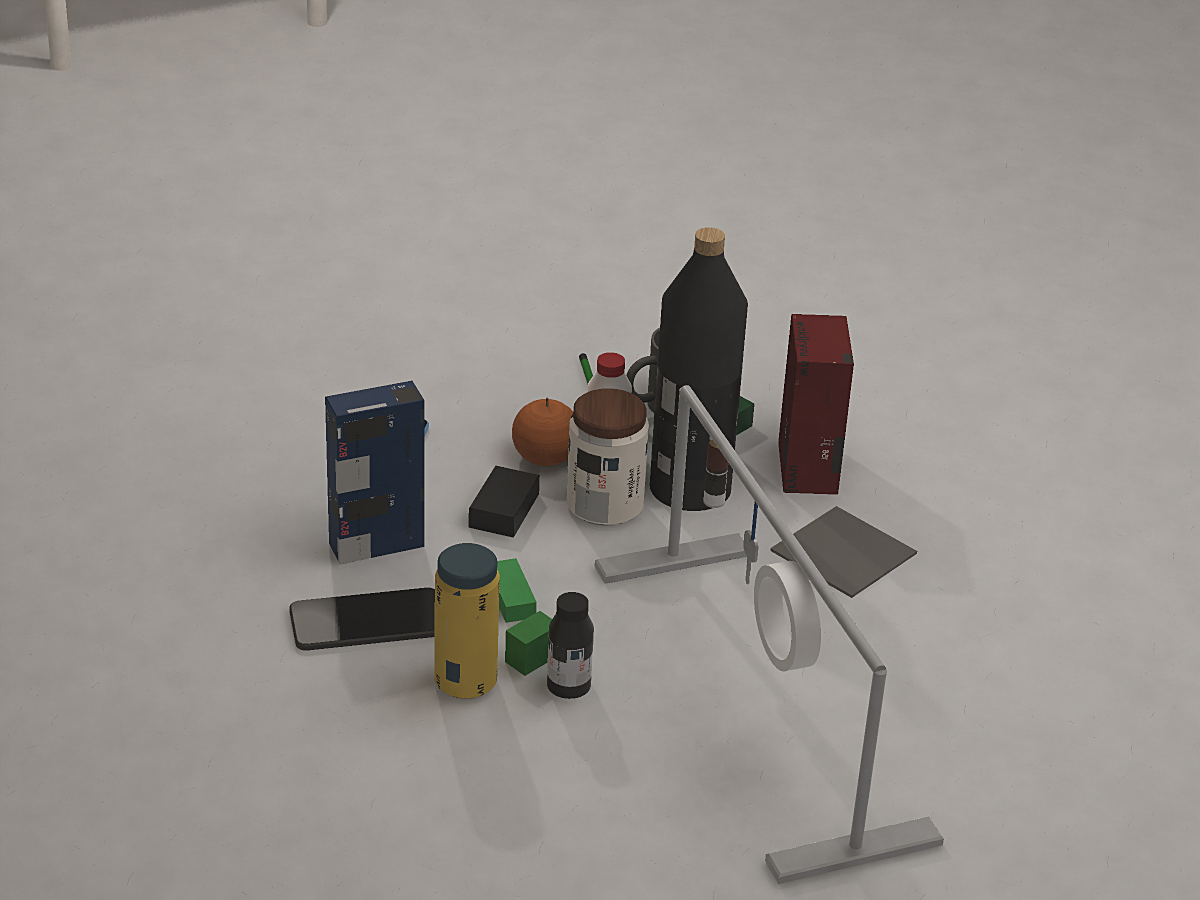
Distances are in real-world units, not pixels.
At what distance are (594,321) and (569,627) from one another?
0.684 metres

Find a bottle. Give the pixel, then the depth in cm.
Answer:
(698, 364), 245.4 cm

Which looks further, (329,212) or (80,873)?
(329,212)

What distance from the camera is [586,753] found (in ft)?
7.346

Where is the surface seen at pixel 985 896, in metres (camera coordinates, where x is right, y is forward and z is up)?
(0.337, 2.109, -0.390)

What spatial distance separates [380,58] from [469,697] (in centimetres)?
139.2

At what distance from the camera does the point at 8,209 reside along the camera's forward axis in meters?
3.023

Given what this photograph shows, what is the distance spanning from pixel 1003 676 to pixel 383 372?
815mm

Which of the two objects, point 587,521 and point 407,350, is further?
point 407,350

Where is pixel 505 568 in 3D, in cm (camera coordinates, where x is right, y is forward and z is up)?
(-9.5, 243.1, -11.9)

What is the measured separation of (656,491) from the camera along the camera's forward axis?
257.0 centimetres

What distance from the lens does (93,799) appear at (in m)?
2.161

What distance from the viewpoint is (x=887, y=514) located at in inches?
101.12

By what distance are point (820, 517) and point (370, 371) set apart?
55.8 centimetres

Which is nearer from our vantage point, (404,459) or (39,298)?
(404,459)

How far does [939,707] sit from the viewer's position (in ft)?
7.591

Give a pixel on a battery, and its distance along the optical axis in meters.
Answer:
(715, 477), 2.321 meters

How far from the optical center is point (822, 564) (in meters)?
2.486

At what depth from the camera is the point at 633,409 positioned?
248.7 cm
